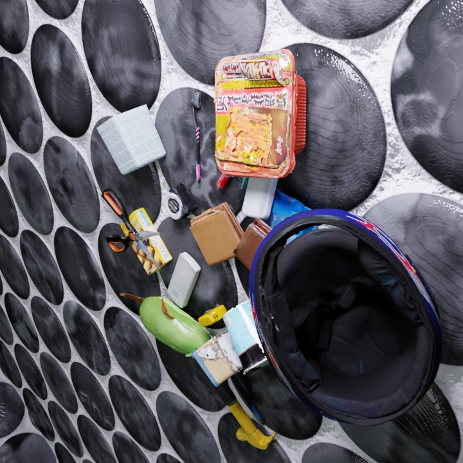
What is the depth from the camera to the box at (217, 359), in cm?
120.8
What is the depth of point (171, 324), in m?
1.333
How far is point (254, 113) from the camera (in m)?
0.868
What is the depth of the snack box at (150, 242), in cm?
137.7
